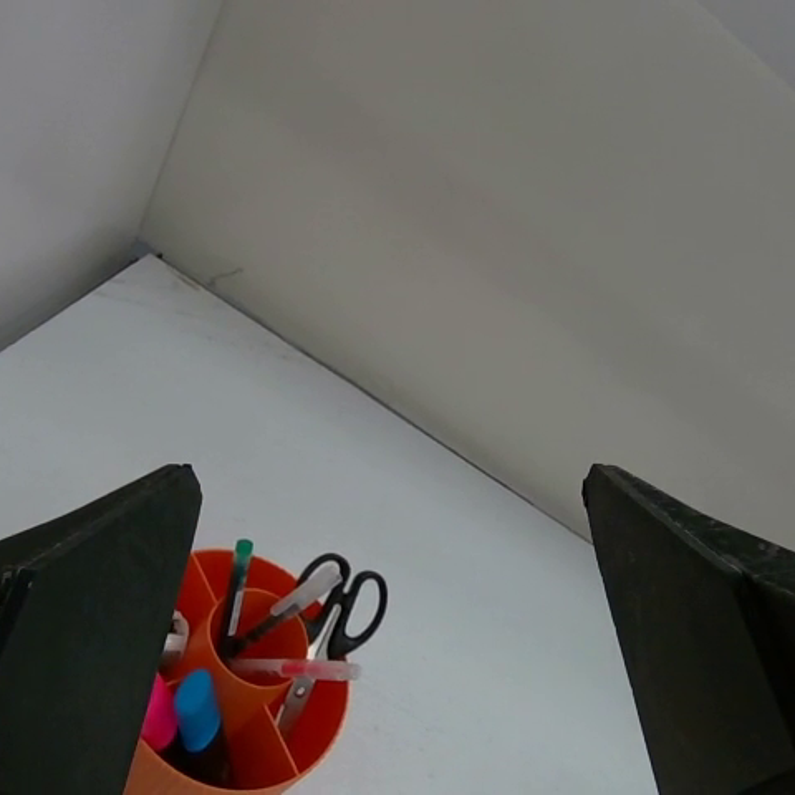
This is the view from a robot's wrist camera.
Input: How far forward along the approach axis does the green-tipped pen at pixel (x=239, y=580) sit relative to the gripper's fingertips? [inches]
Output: approx. 2.8 in
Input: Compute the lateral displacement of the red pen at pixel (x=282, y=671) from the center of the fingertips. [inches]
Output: 2.7 in to the left
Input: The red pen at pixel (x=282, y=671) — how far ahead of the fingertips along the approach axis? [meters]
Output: approx. 0.030 m
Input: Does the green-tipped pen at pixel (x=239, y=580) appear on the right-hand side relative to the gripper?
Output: no
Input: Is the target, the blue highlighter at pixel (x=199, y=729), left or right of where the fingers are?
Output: left
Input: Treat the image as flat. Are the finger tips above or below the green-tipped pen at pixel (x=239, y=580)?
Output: above
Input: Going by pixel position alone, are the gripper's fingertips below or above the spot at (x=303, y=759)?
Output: above
